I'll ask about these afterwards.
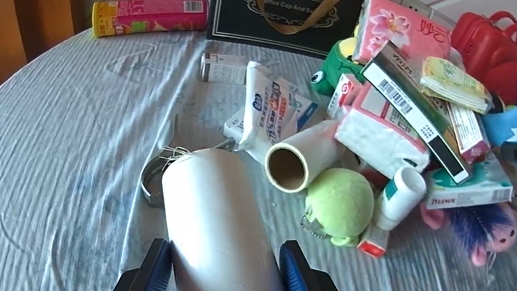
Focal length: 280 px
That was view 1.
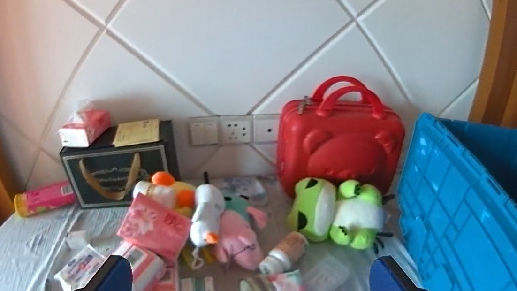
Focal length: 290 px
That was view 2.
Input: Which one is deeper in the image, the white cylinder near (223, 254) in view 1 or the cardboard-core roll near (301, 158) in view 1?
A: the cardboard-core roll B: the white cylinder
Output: A
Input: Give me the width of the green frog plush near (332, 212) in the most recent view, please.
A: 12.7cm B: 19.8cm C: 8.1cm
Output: A
